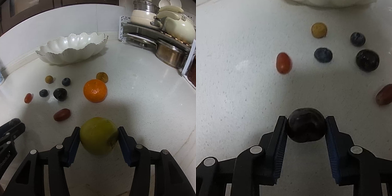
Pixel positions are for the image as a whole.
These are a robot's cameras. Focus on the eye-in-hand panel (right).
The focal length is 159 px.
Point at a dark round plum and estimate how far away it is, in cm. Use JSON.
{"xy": [306, 128], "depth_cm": 10.3}
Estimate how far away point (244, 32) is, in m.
0.237
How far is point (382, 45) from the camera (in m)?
0.219
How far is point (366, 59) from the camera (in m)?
0.173
